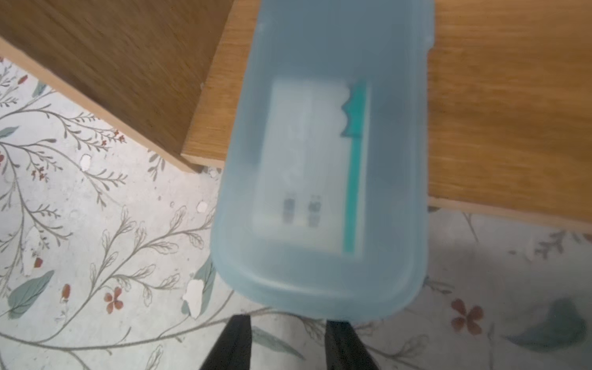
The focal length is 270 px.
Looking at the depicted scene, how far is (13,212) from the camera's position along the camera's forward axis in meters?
0.174

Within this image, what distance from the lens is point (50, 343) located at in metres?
0.141

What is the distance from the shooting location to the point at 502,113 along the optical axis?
114 millimetres

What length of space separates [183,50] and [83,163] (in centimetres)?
11.4

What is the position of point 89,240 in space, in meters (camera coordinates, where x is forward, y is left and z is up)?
(0.156, 0.125, -0.031)

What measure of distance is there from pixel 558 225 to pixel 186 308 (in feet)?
0.538

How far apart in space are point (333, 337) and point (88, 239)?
0.510 feet

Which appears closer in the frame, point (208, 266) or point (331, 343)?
point (331, 343)

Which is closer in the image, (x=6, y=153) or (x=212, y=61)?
(x=212, y=61)

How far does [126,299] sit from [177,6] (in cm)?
14.1

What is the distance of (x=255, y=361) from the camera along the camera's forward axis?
121mm

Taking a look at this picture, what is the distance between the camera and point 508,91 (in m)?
0.116

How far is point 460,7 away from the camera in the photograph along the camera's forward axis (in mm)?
134

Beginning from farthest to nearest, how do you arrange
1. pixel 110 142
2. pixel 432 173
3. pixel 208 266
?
pixel 110 142, pixel 208 266, pixel 432 173

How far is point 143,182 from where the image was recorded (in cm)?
16.2

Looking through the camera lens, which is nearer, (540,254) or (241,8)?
(540,254)

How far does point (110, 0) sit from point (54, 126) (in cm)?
15.8

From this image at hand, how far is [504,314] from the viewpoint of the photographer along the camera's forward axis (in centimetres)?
11.0

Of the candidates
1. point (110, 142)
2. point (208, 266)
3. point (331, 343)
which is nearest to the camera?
point (331, 343)

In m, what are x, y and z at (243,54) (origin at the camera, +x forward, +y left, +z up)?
(0.146, 0.029, 0.068)

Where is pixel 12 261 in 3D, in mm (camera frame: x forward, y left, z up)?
(162, 180, -45)

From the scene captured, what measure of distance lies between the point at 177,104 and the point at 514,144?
0.148 metres

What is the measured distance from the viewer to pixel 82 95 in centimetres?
8.5
